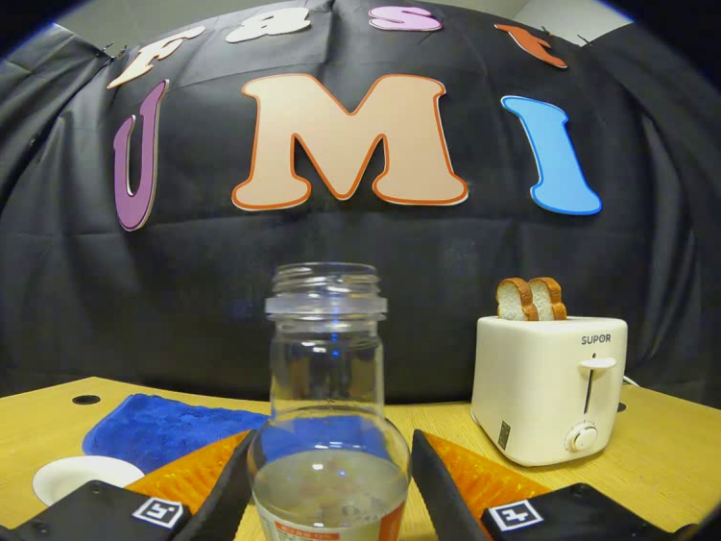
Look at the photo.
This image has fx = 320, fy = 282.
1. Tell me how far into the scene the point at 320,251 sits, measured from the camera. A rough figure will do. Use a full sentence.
Relative to the camera, the point at 320,251 sits at a depth of 18 inches.
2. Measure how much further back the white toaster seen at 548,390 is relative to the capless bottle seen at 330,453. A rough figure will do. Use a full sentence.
From the camera, the white toaster seen at 548,390 is more distant than the capless bottle seen at 330,453 by 6 inches.
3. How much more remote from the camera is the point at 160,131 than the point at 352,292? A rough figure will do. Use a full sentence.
Along the optical axis, the point at 160,131 is offset behind the point at 352,292 by 15 inches.
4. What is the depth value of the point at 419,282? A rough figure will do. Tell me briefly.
The depth of the point at 419,282 is 18 inches.
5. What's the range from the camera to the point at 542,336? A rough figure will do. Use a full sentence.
Looking through the camera, the point at 542,336 is about 10 inches away.
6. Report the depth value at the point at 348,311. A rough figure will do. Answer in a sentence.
The distance between the camera and the point at 348,311 comes out to 4 inches.
